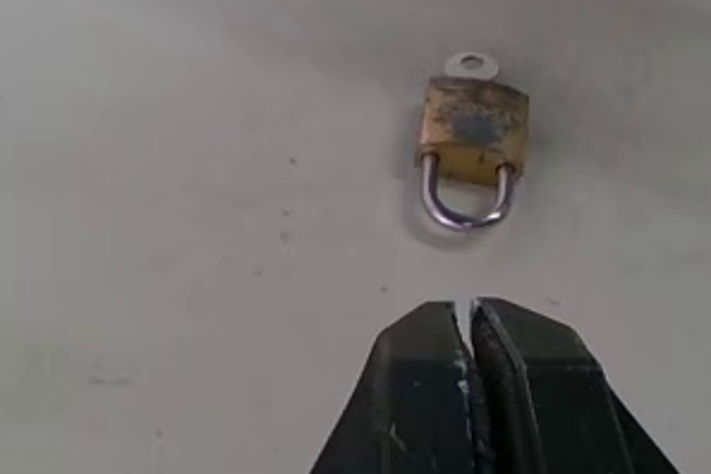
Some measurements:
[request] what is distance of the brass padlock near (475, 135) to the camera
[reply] Approximately 19.8 centimetres.
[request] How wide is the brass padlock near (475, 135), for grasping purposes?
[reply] Approximately 2.2 centimetres.
